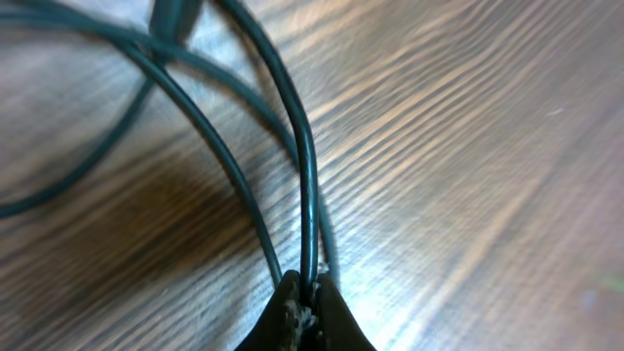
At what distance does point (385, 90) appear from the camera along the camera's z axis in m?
0.122

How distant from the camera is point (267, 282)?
0.115 m

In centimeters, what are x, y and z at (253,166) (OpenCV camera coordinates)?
(-2.0, -0.3, 10.8)

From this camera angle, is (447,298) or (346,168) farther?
(447,298)

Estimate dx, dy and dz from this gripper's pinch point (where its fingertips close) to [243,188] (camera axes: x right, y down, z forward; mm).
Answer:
(-22, -30, 11)

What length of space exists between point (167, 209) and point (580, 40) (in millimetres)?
205

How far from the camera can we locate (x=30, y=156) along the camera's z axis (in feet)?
0.281

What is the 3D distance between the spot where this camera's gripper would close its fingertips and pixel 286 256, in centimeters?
2.3

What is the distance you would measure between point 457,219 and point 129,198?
13.2 cm

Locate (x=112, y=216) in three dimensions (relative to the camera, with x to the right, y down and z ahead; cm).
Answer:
(-6.0, 1.2, 9.5)

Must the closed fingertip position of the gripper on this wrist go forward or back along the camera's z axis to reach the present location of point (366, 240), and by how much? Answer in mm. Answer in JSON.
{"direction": "forward", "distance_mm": 33}

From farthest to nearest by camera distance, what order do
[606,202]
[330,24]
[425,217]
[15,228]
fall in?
[606,202], [425,217], [330,24], [15,228]

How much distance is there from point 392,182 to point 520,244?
0.087m

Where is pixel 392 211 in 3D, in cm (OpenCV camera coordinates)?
(3.3, 1.4, 13.0)

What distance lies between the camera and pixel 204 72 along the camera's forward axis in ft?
0.322

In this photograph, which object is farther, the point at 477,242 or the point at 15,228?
the point at 477,242

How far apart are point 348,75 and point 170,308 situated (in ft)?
0.332

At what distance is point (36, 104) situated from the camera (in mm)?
85

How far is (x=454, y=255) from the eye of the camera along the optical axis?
5.76 inches

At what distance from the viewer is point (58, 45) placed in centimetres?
8.5

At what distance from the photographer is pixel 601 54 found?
164 millimetres

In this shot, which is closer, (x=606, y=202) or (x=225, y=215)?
(x=225, y=215)

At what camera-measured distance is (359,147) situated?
4.77 inches

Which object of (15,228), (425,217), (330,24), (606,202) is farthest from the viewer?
(606,202)

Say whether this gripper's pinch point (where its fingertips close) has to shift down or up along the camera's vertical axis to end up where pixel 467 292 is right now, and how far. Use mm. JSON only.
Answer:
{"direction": "down", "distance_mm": 22}

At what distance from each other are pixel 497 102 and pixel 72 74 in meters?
0.161

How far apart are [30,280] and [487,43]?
186 mm
